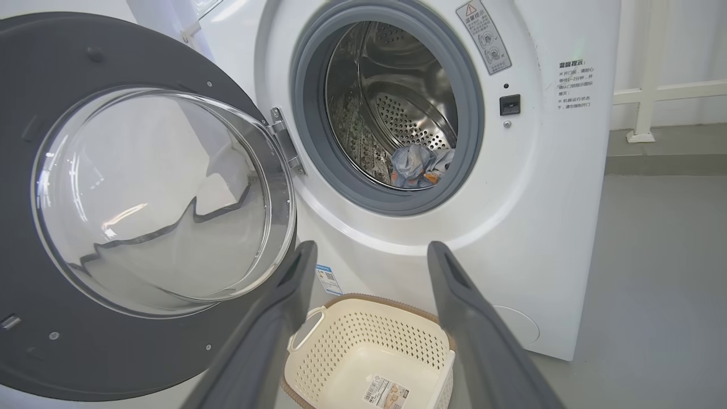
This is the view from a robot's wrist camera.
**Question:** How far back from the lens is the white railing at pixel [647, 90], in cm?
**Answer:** About 74.7cm

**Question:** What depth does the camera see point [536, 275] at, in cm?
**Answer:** About 37.6cm

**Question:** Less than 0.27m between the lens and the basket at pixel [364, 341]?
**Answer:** No

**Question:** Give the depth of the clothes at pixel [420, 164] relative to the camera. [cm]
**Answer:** About 50.2cm

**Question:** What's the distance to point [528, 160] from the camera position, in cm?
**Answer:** About 31.7cm

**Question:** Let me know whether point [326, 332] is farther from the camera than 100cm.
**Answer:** No

